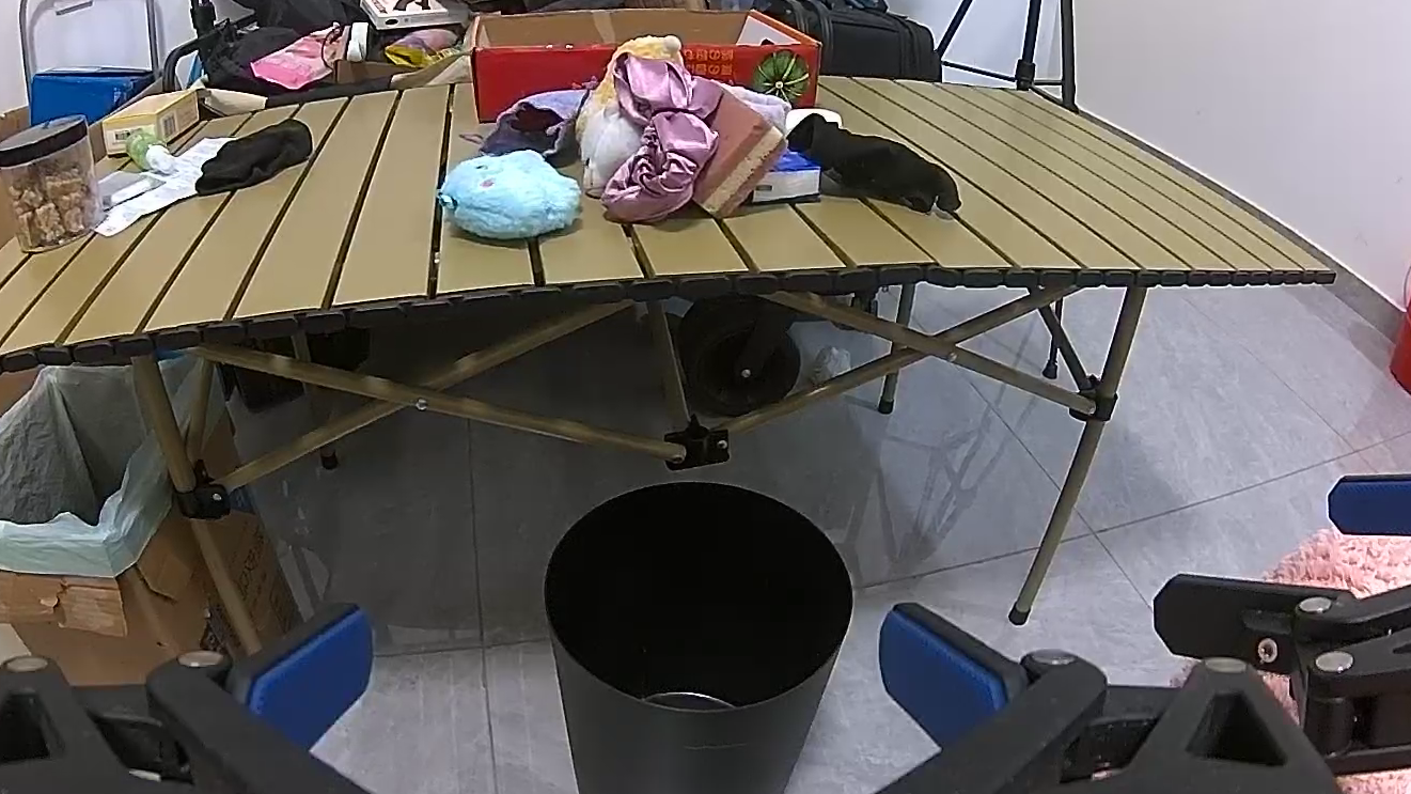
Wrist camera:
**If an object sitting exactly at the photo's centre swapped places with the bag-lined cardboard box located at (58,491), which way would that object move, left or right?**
Left

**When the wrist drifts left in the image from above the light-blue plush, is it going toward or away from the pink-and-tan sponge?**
Away from

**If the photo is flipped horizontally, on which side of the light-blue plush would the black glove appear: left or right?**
Left

